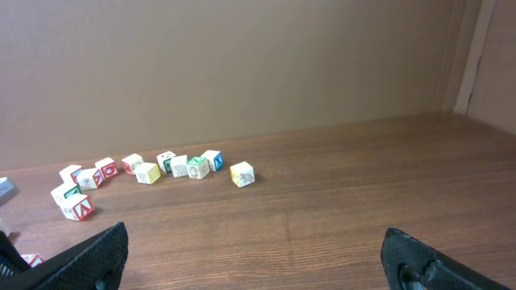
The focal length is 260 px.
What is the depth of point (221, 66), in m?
0.567
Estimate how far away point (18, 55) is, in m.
0.523
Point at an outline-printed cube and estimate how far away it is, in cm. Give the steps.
Pixel: (197, 167)
Edges: (187, 170), (208, 165)
Span in the image = √((208 - 187)² + (170 - 165)²) = 22 px
Physical span ≈ 4.0 cm
Depth = focal length × physical span / span in the image = 260 × 4.0 / 22 = 47.3 cm
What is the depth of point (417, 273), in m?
0.075
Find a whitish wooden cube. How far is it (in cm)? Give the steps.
Pixel: (243, 172)
Edges: (238, 163), (246, 184)
Span in the image = √((246 - 238)² + (184 - 163)²) = 22 px
Physical span ≈ 3.9 cm
Depth = focal length × physical span / span in the image = 260 × 3.9 / 22 = 46.1 cm
